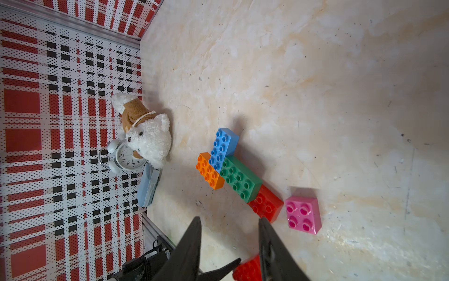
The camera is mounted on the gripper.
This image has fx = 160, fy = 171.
Operator: If you push the pink square brick at pixel column 301, row 207 sideways from its left side, as seen from the camera, does it move away from the gripper or toward the gripper?
Robot: Away from the gripper
Operator: In the camera image, is it false that the pink square brick at pixel column 301, row 207 isn't on the small orange studded brick at pixel column 212, row 178's left?
Robot: No
